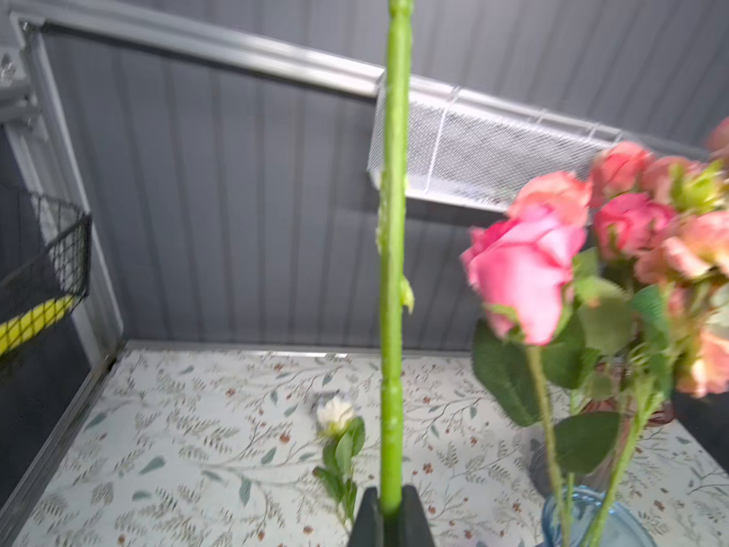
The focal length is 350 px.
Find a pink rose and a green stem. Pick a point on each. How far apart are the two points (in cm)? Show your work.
Pink rose: pixel (519, 255), depth: about 15.1 cm
Green stem: pixel (533, 352), depth: about 17.6 cm
Offset in the image plane: about 4.5 cm
Depth offset = 17.6 - 15.1 = 2.5 cm
Distance = sqrt(offset in the image plane^2 + depth offset^2) = sqrt(4.5^2 + 2.5^2) = 5.1 cm
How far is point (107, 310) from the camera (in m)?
0.608
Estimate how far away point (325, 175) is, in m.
0.551
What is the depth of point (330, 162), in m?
0.542
